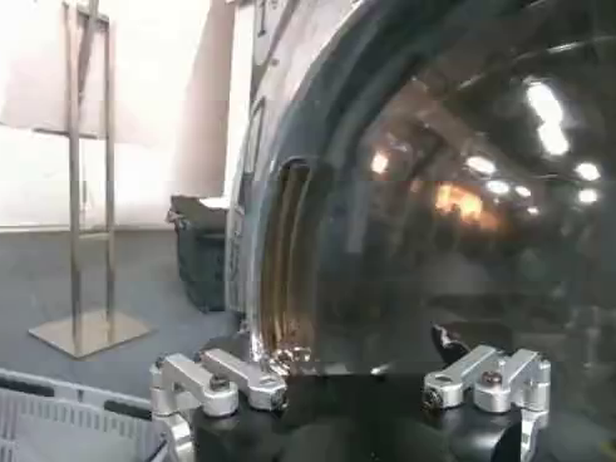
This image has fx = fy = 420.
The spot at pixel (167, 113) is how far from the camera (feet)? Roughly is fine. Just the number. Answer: 5
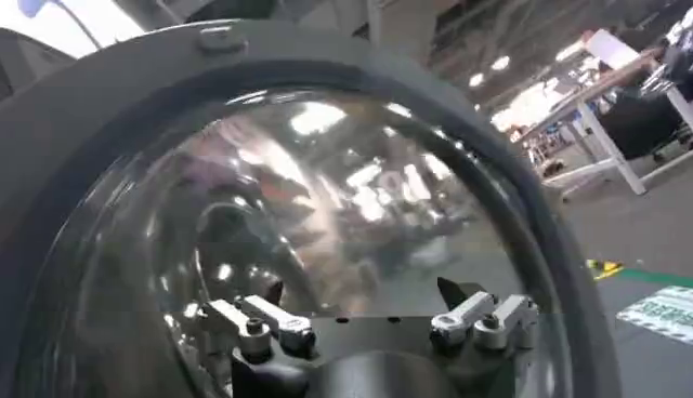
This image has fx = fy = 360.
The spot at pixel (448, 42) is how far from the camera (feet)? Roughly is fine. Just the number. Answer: 22
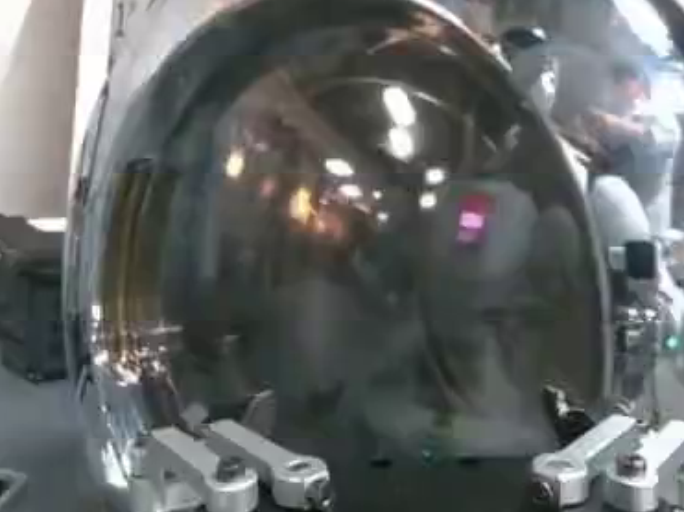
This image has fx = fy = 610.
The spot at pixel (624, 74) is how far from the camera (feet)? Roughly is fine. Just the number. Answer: 1
